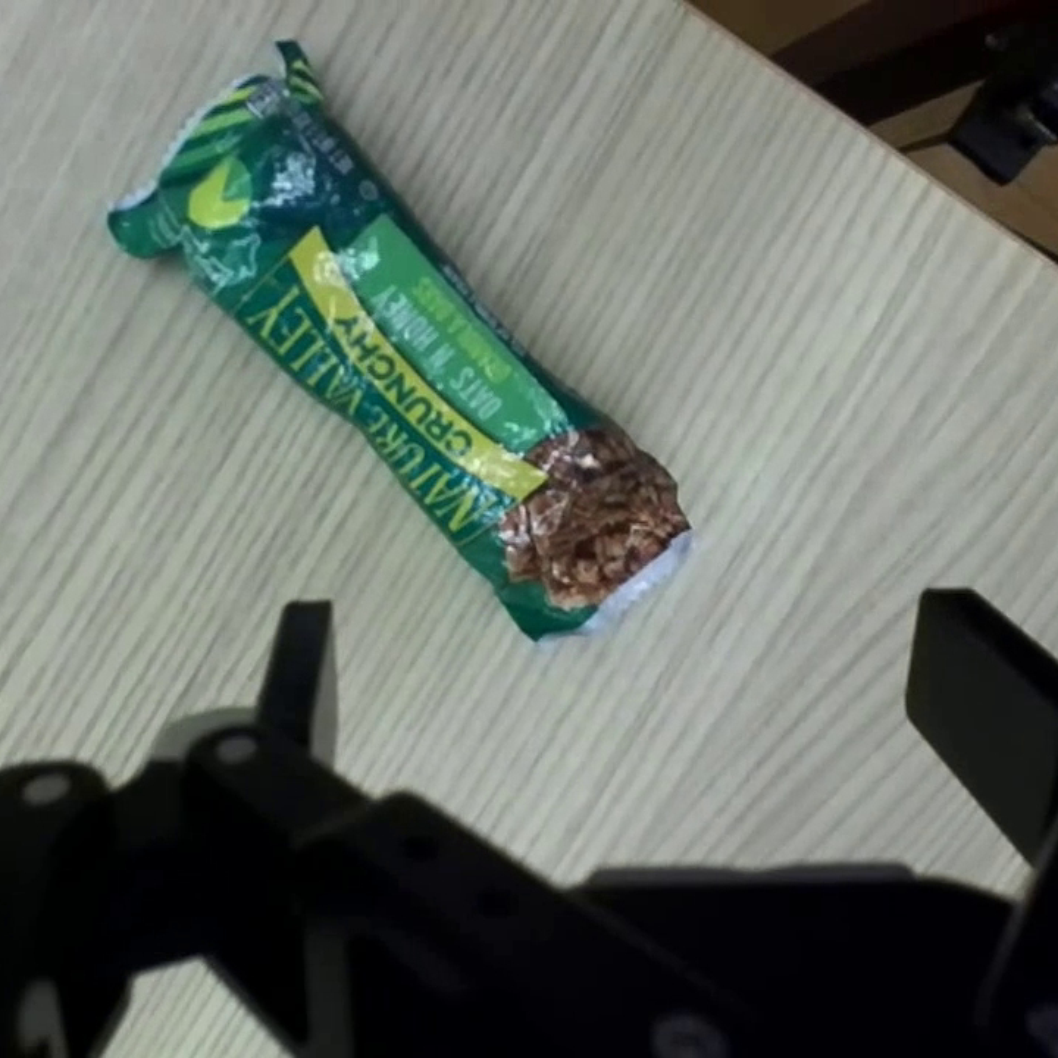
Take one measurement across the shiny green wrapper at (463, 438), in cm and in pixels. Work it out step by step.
Physical span ≈ 13.3 cm
Opposite edges: (188, 122), (618, 616)
Apparent span = sqrt((618 - 188)^2 + (616 - 122)^2) = 655 px
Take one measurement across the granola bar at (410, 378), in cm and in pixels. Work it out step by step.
Physical span ≈ 13.2 cm
Opposite edges: (190, 124), (616, 614)
Apparent span = sqrt((616 - 190)^2 + (614 - 124)^2) = 649 px
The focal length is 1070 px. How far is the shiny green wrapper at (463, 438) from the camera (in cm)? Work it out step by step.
Depth = focal length * physical span / apparent span = 1070 * 13.3 / 655 = 21.7 cm
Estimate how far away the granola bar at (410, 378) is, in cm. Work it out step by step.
Depth = focal length * physical span / apparent span = 1070 * 13.2 / 649 = 21.8 cm
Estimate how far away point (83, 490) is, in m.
0.233
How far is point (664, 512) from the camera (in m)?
0.229
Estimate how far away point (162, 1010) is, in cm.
26.1
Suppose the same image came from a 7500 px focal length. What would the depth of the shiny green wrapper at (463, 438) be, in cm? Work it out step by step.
Depth = focal length * physical span / apparent span = 7500 * 13.3 / 655 = 152.3 cm
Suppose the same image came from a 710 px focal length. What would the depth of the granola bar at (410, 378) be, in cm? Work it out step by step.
Depth = focal length * physical span / apparent span = 710 * 13.2 / 649 = 14.4 cm
